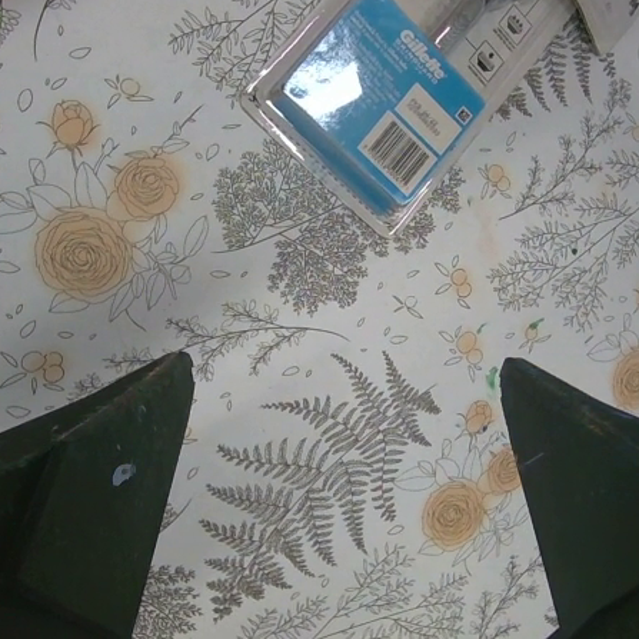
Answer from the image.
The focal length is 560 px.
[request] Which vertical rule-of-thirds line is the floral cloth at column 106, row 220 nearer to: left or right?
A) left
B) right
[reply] A
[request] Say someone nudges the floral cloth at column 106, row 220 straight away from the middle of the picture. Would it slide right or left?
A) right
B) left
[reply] B
